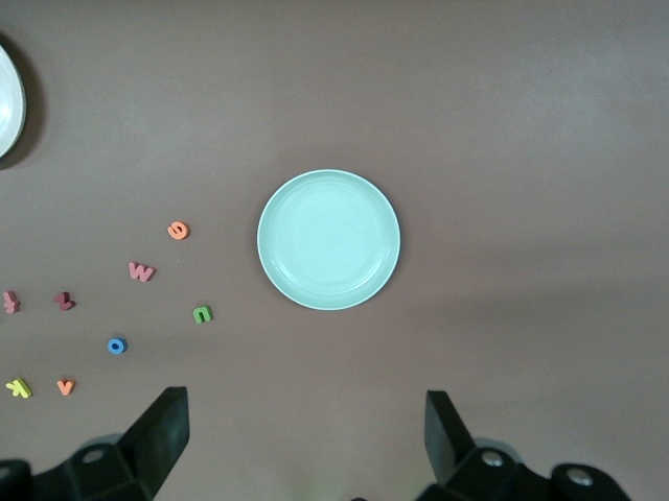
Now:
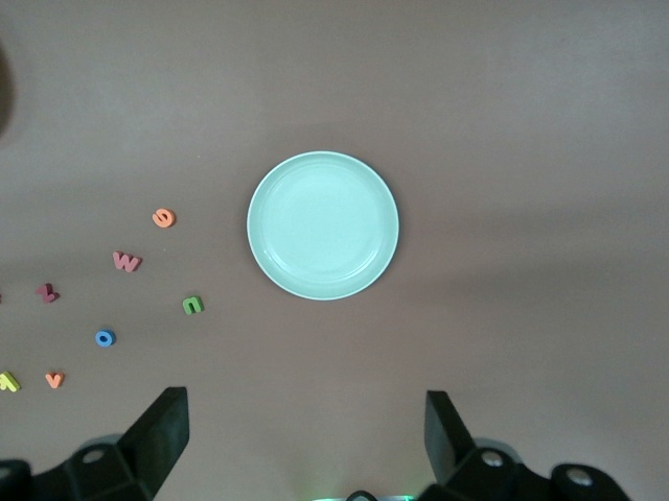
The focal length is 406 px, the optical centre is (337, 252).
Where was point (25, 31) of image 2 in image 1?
[60, 59]
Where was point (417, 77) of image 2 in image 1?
[418, 103]
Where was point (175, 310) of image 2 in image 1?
[185, 319]
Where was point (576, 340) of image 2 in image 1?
[571, 353]
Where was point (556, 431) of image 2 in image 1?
[554, 443]
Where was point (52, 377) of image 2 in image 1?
[64, 384]
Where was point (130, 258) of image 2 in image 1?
[144, 268]
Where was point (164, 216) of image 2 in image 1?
[179, 229]
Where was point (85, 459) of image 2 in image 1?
on the gripper
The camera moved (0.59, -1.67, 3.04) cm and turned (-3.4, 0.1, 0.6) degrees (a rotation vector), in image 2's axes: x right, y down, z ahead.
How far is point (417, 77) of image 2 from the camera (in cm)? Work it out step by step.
In image 1: (418, 103)
Lens distortion: small
Corrected for the turn = (418, 103) rotated by (3.4, -0.1, -0.6) degrees = (417, 74)
Shift in y = 74 - 77 = -3 px, too small to triangulate
Estimated depth ≈ 50.3 cm
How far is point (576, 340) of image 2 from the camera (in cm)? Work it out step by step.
In image 1: (571, 353)
Lens distortion: small
Corrected for the turn = (571, 353) rotated by (3.4, -0.1, -0.6) degrees = (568, 325)
Shift in y = 325 - 340 = -15 px
Pixels from centre = 325 - 252 = 73 px
Depth = (focal length * move down - pixels from centre * move ahead) / shift = (406 * (-1.67) - 73 * 3.04) / (-15) = (-678.02 - 221.92) / (-15) = -899.94 / (-15) = 60.0 cm
